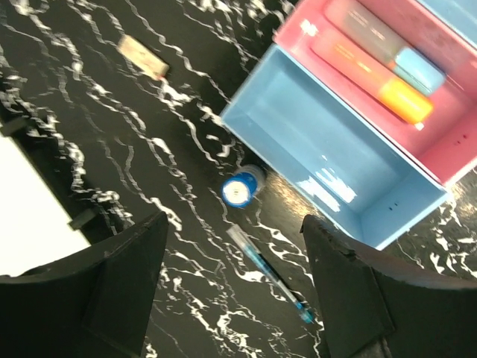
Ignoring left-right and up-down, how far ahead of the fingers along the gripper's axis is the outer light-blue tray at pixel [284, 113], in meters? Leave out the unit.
0.160
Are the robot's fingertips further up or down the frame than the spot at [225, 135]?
down
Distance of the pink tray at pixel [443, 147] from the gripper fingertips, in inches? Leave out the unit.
8.2
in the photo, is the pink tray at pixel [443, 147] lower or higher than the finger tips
higher
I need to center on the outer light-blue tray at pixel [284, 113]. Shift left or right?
right
